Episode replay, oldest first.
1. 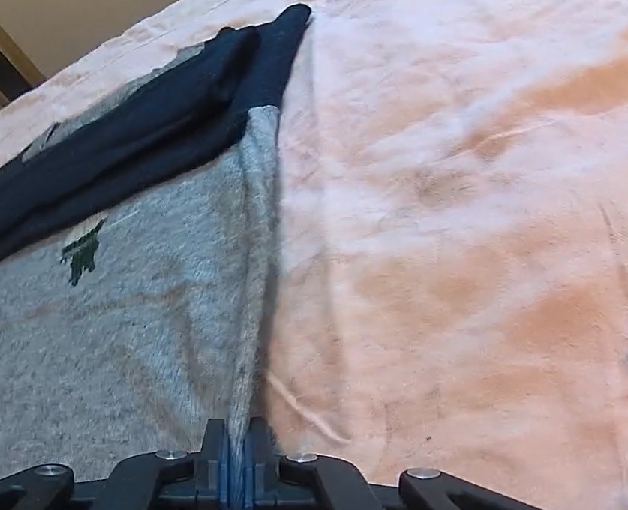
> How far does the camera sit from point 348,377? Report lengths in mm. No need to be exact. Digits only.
153
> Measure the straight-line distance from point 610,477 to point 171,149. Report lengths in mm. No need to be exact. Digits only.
277
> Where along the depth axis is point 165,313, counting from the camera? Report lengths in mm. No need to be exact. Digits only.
214
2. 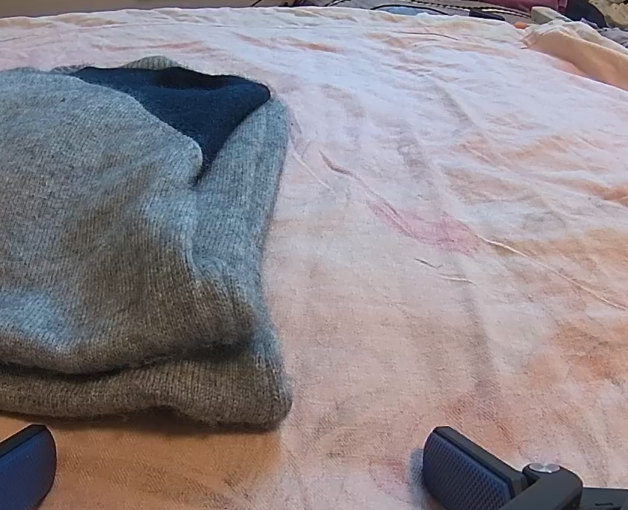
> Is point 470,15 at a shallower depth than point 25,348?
no
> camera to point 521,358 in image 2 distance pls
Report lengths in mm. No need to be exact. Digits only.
170
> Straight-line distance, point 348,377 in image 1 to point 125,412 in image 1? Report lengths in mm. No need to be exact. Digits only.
82
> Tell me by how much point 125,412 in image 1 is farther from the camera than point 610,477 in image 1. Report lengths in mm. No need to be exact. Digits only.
78
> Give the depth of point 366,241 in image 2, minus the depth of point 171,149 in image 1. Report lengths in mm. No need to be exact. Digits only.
-91
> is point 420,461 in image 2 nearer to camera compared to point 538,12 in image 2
yes
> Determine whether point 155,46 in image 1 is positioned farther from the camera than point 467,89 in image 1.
yes
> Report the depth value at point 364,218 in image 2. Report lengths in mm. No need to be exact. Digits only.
235
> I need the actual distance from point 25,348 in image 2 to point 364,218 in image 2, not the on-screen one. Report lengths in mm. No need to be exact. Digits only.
148
